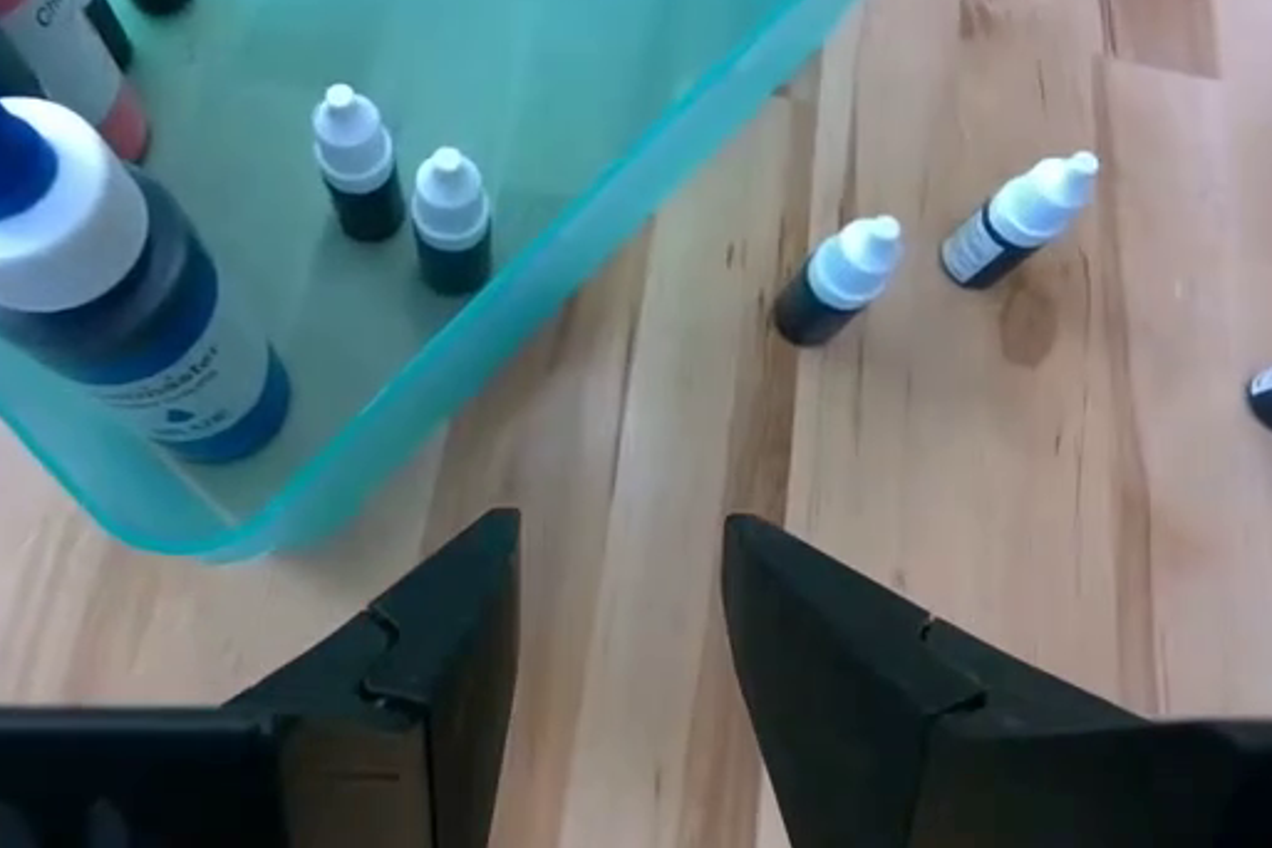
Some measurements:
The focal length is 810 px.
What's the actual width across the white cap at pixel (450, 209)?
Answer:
17 mm
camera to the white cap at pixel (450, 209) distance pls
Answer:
184 mm
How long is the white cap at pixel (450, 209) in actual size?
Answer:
24 mm
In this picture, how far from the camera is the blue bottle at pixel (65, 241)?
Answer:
115 mm
